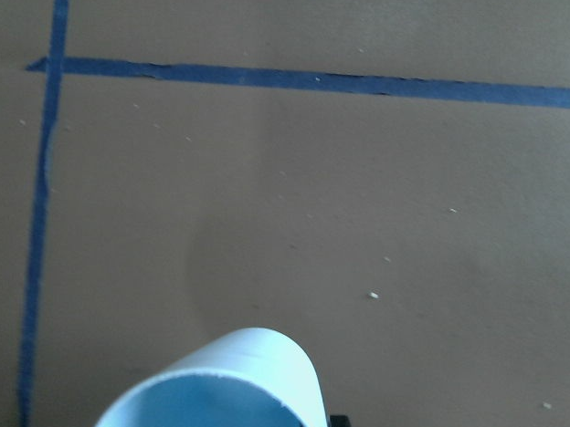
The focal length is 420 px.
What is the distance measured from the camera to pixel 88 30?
246 millimetres

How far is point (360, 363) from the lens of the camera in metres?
0.224

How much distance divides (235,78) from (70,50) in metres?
0.101

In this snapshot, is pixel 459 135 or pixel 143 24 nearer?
pixel 459 135

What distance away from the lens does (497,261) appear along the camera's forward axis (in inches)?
8.49

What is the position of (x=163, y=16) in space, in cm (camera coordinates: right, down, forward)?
(-6.9, -11.2, 24.0)

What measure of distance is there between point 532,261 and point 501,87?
0.090 metres

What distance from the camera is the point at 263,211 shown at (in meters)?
0.231

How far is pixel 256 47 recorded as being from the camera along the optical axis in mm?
232

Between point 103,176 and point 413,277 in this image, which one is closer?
point 413,277

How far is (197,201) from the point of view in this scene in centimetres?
23.6

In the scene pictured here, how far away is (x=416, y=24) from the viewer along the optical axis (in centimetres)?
22.1

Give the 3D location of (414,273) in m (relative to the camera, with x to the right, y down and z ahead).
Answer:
(0.068, 0.031, 0.221)

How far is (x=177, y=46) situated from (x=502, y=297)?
8.72 inches

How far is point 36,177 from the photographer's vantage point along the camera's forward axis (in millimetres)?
250

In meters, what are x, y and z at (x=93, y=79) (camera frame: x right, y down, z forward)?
(-0.111, -0.077, 0.245)

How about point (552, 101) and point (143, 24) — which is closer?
point (552, 101)

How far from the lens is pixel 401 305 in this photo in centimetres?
22.2

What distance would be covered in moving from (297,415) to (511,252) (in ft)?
0.490

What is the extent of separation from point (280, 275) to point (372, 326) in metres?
0.055

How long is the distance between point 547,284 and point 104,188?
0.801 feet
